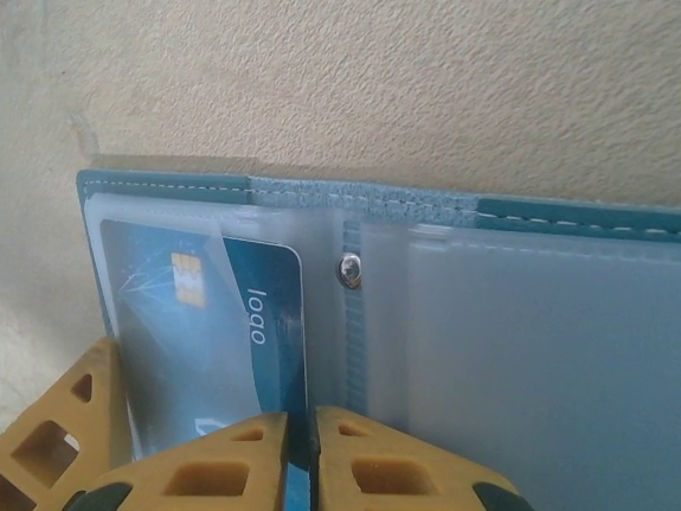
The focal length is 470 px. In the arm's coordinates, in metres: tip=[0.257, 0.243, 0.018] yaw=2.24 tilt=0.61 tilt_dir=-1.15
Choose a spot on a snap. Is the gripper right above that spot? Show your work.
Snap: at (348, 268)
Going straight down, the gripper lands at: (302, 429)
Error right in the image ~ 0.009 m
Error up in the image ~ 0.036 m
Image right, in the arm's axes = (cos(yaw), sin(yaw)) = (cos(2.24), sin(2.24)) = (-0.620, 0.784)
Image up, in the arm's axes = (-sin(yaw), cos(yaw)) = (-0.784, -0.620)
Move = error right * image right + error up * image up = 0.009 * (-0.620, 0.784) + 0.036 * (-0.784, -0.620) = (-0.034, -0.015) m
Target = tip + move = (0.257, 0.243) + (-0.034, -0.015) = (0.223, 0.228) m
Distance to move = sqrt((-0.034)**2 + (-0.015)**2) = 0.037 m
Lined up (within 0.02 m)? 0.037 >= 0.02, so no
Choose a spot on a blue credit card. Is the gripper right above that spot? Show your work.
Blue credit card: at (261, 324)
Going straight down, the gripper lands at: (302, 429)
Error right in the image ~ -0.008 m
Error up in the image ~ 0.023 m
Image right, in the arm's axes = (cos(yaw), sin(yaw)) = (cos(2.24), sin(2.24)) = (-0.620, 0.784)
Image up, in the arm's axes = (-sin(yaw), cos(yaw)) = (-0.784, -0.620)
Move = error right * image right + error up * image up = -0.008 * (-0.620, 0.784) + 0.023 * (-0.784, -0.620) = (-0.013, -0.021) m
Target = tip + move = (0.257, 0.243) + (-0.013, -0.021) = (0.244, 0.222) m
Distance to move = sqrt((-0.013)**2 + (-0.021)**2) = 0.025 m
Lined up (within 0.02 m)? 0.025 >= 0.02, so no
